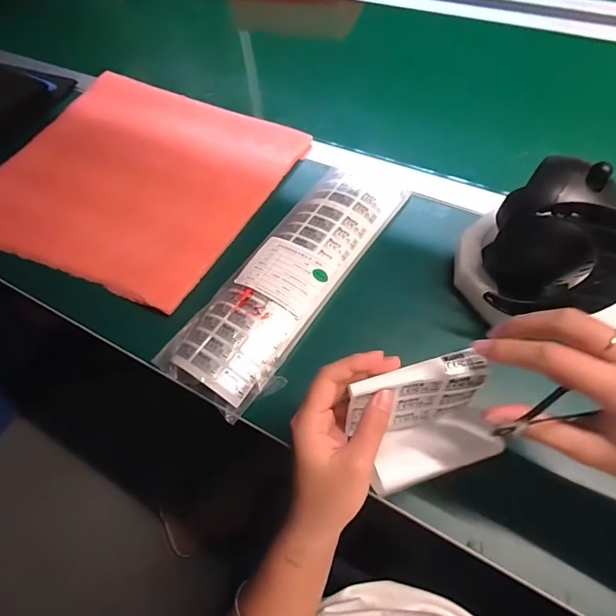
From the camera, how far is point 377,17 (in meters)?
0.861

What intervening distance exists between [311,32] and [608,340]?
3.407ft

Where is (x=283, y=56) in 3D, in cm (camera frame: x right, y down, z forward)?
(-6.4, -66.3, 105.1)

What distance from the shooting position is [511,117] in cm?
85.3

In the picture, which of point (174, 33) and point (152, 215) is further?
point (174, 33)

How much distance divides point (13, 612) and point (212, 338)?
53.79 inches

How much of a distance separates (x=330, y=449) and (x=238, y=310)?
7.85 inches

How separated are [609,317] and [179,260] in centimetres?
46.4

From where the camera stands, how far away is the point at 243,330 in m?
0.412

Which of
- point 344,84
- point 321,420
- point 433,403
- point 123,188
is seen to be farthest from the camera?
point 344,84

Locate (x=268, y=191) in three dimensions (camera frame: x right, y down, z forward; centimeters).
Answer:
(-5.4, -15.8, 54.2)

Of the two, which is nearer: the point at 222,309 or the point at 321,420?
the point at 321,420

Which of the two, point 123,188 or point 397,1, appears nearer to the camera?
point 123,188

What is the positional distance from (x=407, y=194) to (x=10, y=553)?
1.503 meters

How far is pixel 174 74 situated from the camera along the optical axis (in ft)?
3.638

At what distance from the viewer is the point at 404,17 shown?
0.835 metres

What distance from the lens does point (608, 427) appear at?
0.214m

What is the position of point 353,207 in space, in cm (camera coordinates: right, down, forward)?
(5.5, -12.2, 48.1)

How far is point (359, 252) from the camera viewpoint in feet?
1.532

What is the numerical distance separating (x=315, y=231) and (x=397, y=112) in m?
0.722

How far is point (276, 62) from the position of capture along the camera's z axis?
1.070 m

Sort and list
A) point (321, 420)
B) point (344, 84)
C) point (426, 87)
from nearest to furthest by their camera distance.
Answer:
1. point (321, 420)
2. point (426, 87)
3. point (344, 84)

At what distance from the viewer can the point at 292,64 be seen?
3.490 feet
